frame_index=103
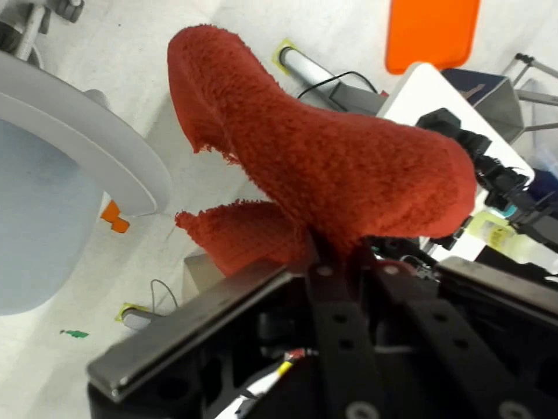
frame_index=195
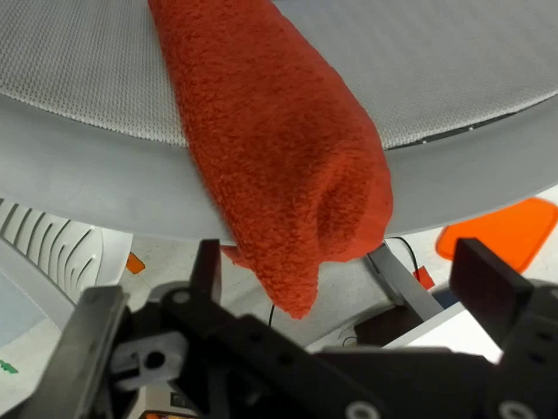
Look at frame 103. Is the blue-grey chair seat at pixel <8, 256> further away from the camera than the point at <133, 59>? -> no
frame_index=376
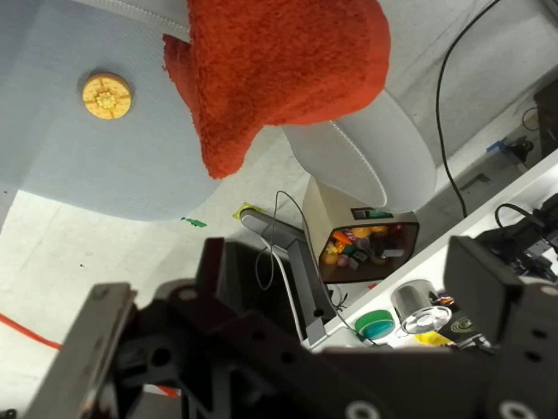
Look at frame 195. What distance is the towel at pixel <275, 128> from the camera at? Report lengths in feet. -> 0.7
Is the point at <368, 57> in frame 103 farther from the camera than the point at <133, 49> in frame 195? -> yes
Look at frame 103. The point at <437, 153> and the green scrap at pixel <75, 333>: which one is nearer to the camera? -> point at <437, 153>
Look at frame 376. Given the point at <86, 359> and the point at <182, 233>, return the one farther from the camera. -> point at <182, 233>
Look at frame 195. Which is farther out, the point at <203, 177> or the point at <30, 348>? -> point at <30, 348>
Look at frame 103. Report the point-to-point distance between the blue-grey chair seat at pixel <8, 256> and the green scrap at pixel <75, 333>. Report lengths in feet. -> 2.4
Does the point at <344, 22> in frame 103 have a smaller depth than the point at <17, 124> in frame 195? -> no
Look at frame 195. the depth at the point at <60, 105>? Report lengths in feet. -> 0.6
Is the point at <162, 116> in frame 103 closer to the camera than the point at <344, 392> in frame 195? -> no
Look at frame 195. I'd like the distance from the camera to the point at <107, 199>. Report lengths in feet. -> 0.6
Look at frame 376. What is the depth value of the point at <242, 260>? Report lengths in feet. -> 5.1
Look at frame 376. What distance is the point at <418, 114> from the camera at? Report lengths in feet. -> 4.2
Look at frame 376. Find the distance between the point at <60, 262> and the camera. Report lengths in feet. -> 5.0
